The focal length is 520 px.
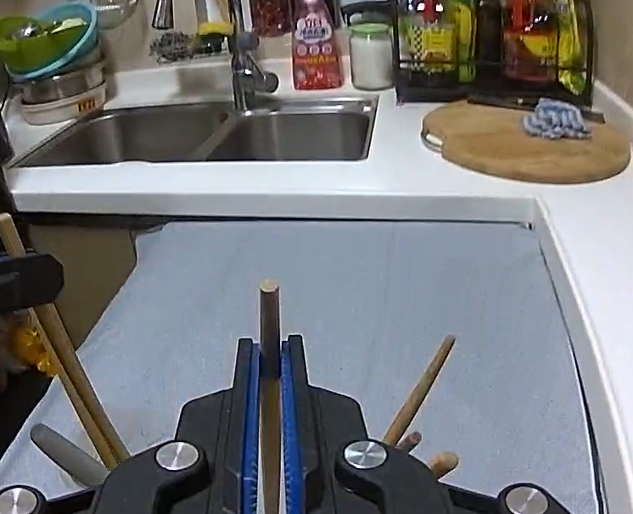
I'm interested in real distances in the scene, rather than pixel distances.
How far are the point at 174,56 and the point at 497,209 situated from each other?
2.454 ft

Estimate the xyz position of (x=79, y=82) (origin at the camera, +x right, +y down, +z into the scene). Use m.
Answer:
(-0.556, -0.411, 1.091)

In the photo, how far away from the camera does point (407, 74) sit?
984mm

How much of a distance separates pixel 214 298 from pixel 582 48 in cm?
83.4

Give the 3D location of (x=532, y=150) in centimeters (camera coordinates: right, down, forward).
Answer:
(32.0, -15.1, 70.9)

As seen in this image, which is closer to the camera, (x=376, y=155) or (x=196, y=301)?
(x=196, y=301)

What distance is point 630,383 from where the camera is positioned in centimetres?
35.6

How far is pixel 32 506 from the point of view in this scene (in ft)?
0.21

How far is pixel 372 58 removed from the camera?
1.05 metres

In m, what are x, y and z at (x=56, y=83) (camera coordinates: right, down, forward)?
(-0.600, -0.402, 1.055)

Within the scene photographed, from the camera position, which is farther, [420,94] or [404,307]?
[420,94]

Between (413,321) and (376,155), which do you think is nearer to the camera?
(413,321)

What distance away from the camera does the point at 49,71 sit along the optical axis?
101.0 centimetres

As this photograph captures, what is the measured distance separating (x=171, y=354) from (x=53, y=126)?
0.85 meters

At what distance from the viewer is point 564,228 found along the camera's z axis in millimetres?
558

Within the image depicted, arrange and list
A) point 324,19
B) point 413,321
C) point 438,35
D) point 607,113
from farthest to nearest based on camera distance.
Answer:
point 324,19 > point 438,35 > point 607,113 > point 413,321

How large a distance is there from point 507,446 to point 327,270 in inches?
11.78

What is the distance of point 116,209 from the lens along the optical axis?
2.444 feet

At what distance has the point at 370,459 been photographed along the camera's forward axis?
0.08m

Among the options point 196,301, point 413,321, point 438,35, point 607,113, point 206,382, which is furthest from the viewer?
point 438,35

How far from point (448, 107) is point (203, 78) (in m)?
0.63

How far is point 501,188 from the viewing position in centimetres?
65.7

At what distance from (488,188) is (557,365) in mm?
289
